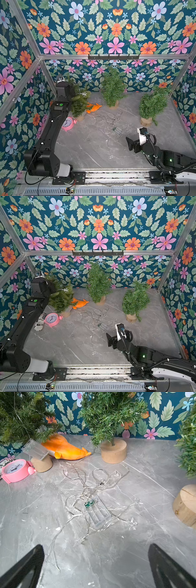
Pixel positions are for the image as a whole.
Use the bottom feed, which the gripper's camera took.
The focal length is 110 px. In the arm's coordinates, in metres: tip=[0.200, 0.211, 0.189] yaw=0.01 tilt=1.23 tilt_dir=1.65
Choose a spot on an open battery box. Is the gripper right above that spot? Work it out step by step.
Open battery box: pixel (96, 513)
Going straight down, the gripper lands at: (108, 578)
Gap right in the picture ≈ -0.023 m
Gap up in the picture ≈ 0.142 m
Picture right, in the arm's axes = (cos(yaw), sin(yaw)) = (cos(0.01), sin(0.01)) = (1.000, 0.010)
Picture up, in the arm's axes = (-sin(yaw), cos(yaw)) = (-0.010, 1.000)
Move = gap right · picture right + gap up · picture up = -0.023 · (1.000, 0.010) + 0.142 · (-0.010, 1.000) = (-0.024, 0.142) m
Target = tip + move = (0.200, 0.211) + (-0.024, 0.142) = (0.176, 0.353) m
Distance to move = √((-0.024)² + 0.142²) = 0.144 m
Lined up (within 0.02 m)? 0.144 ≥ 0.02, so no
